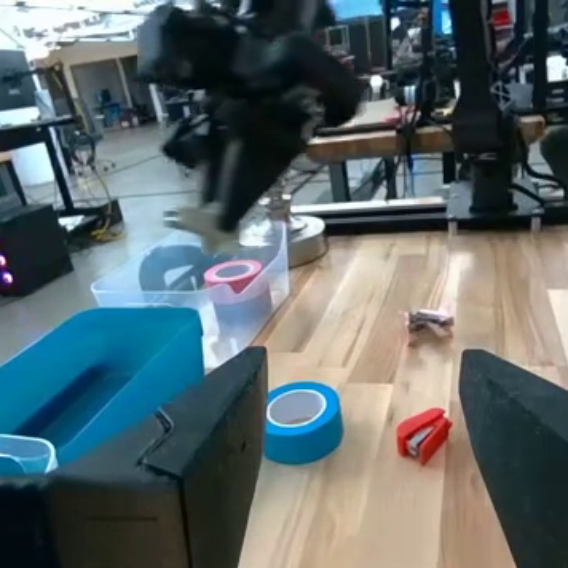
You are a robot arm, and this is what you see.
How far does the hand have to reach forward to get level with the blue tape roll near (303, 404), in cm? 23.2 centimeters
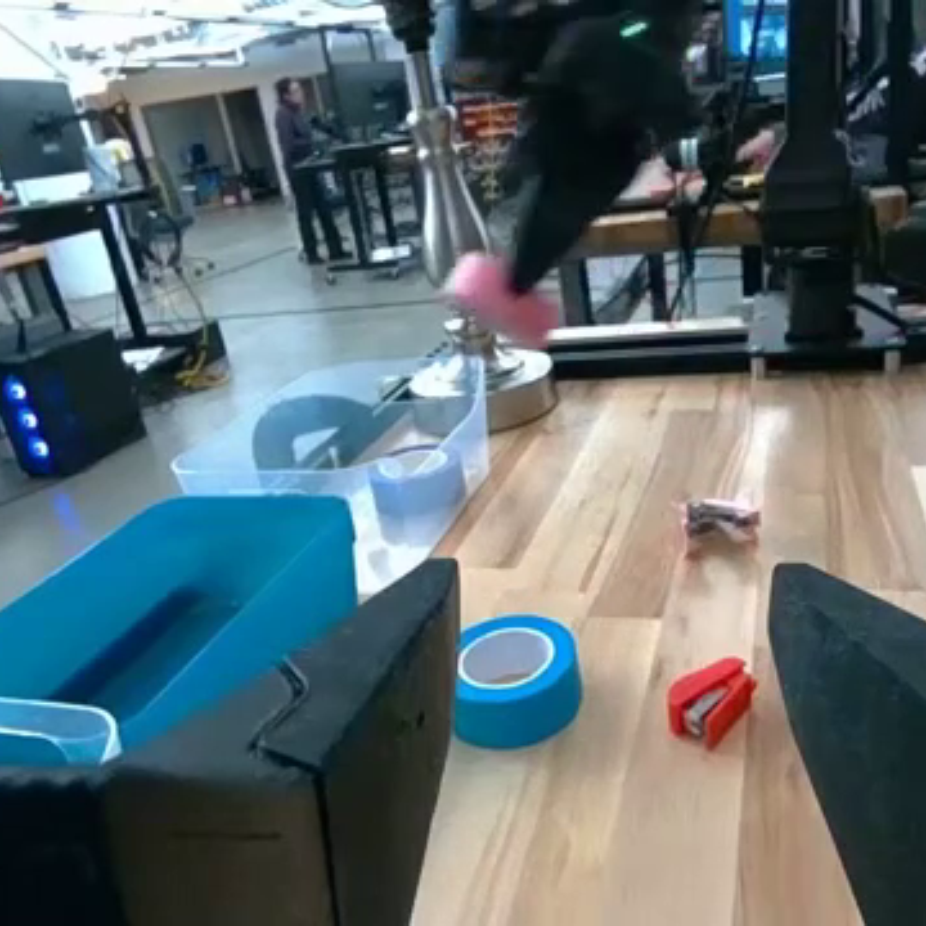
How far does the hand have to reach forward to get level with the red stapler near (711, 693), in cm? 20.0 centimeters
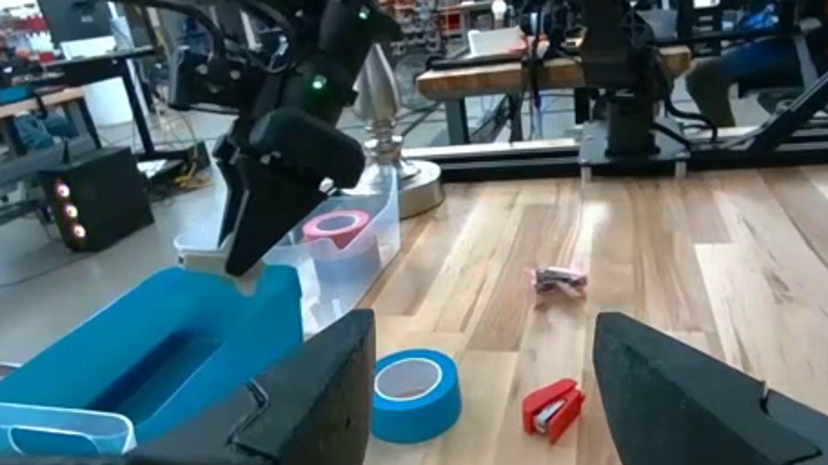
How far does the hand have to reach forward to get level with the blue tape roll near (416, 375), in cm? 23.2 centimeters
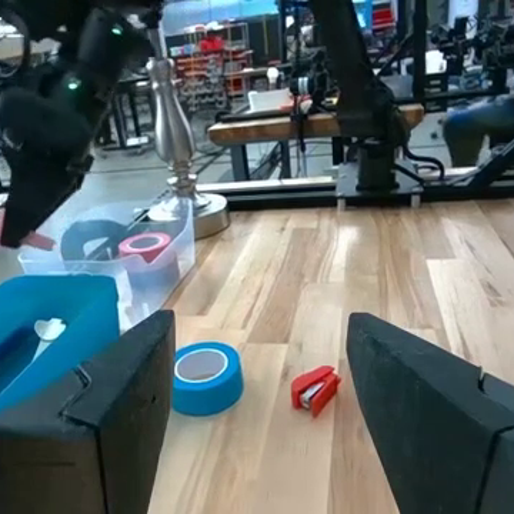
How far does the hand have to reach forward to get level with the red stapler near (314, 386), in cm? 20.1 centimeters
